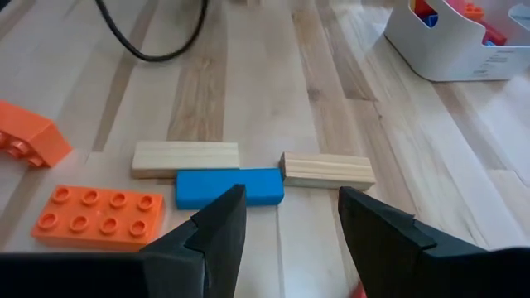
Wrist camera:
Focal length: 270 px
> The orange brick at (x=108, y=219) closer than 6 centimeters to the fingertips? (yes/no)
no
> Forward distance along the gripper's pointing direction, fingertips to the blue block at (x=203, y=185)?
7.1 centimeters
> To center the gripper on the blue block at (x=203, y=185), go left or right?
left
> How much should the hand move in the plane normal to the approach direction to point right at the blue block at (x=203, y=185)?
left 5.6 centimeters and down 3.2 centimeters
